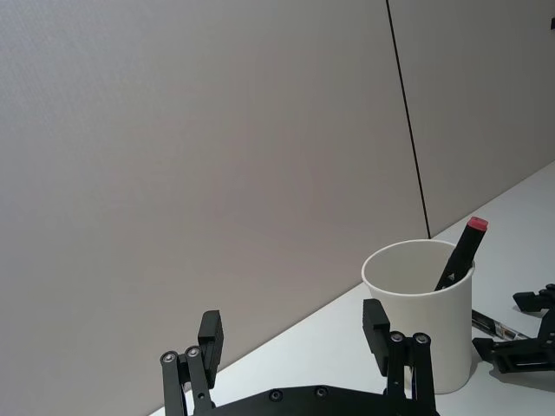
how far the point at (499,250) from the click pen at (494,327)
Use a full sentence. The real-world distance between the point at (499,250) and the click pen at (494,327) is approximately 17.4 cm.
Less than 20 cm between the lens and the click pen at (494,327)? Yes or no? No
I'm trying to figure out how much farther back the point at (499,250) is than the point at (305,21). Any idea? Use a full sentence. Relative to the camera, the point at (499,250) is deeper than the point at (305,21) by 6.2 cm.
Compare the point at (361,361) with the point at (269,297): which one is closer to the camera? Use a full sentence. Of the point at (361,361) and the point at (269,297), the one in front from the camera's view is the point at (361,361).
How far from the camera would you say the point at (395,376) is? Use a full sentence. The z-distance from the camera to the point at (395,376) is 14.5 cm.
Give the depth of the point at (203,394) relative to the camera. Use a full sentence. The point at (203,394) lies at roughly 14.2 cm from the camera.
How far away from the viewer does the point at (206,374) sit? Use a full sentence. The point at (206,374) appears at a camera distance of 15.1 cm.
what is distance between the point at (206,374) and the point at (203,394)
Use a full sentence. A string stretched from the point at (206,374) to the point at (203,394) would measure 1.0 cm.
